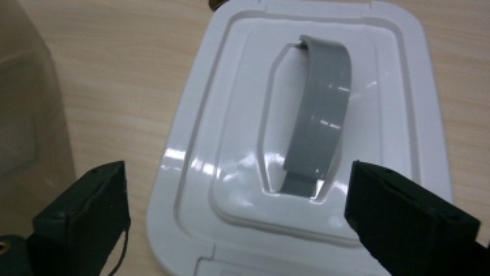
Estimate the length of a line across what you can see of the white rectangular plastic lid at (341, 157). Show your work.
Actual span ~ 17.5 cm
Edges: (165, 154), (447, 159)
Span in pixels = sqrt((447 - 165)**2 + (159 - 154)**2) = 282 px
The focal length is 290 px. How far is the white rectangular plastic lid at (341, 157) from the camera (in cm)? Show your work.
Depth = focal length * actual span / span in pixels = 290 * 17.5 / 282 = 18.0 cm
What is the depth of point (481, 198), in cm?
16.5
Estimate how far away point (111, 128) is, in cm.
21.5
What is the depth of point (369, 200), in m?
0.09
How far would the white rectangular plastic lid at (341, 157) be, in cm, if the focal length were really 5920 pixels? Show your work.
Depth = focal length * actual span / span in pixels = 5920 * 17.5 / 282 = 367.4 cm
